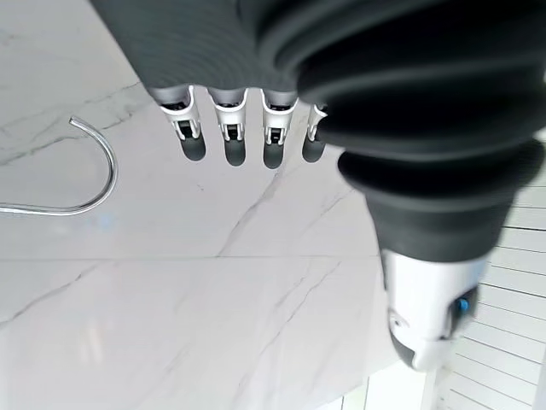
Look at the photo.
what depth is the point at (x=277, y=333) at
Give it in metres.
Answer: 1.149 metres
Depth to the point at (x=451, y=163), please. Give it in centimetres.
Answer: 5.9 centimetres
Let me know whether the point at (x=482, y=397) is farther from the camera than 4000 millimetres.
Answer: no
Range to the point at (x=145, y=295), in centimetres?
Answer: 78.9 centimetres
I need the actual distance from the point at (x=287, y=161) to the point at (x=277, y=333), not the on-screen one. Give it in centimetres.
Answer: 73.2 centimetres
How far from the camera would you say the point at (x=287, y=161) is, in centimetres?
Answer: 107.6 centimetres
